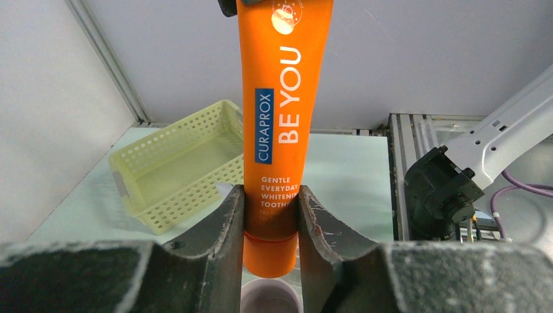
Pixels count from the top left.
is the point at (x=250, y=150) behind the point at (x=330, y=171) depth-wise No
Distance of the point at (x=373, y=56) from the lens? 60.3 centimetres
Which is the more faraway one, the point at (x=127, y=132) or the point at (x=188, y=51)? The point at (x=127, y=132)
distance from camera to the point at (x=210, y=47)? 67.2 centimetres
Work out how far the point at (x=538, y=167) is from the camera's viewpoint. 52.2 centimetres
